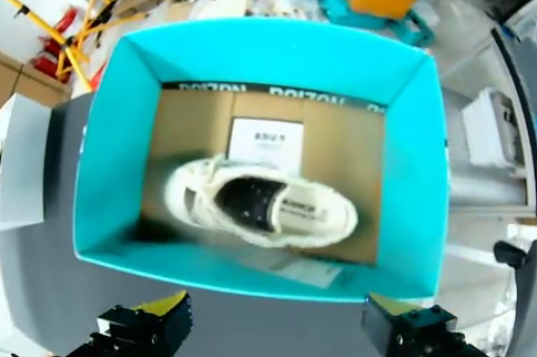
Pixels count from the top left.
The real-world width of the shoe is close to 81 mm.
A straight line from the teal cardboard shoebox located at (334, 60) to the shoe located at (272, 207) would be 209 mm long.
